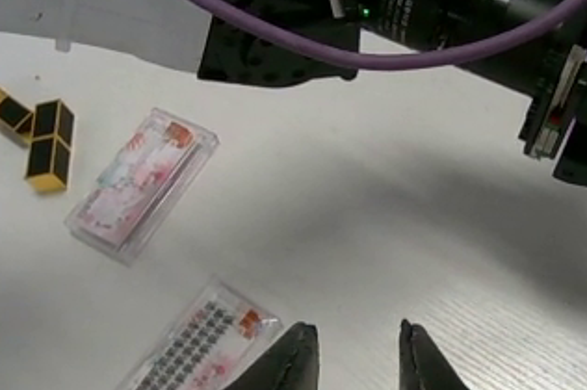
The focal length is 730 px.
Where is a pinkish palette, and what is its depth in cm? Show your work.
Position in the image: (142, 177)
Opposite edges: (94, 248), (188, 120)
Size in pixels = √((188 - 94)² + (248 - 120)²) = 159 px
Physical size ≈ 12.2 cm
Depth = focal length × physical size / size in pixels = 730 × 12.2 / 159 = 56.0 cm
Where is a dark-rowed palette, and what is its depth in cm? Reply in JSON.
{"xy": [188, 359], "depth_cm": 48.7}
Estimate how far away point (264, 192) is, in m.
0.536
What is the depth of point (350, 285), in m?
0.490
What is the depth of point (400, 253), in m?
0.494
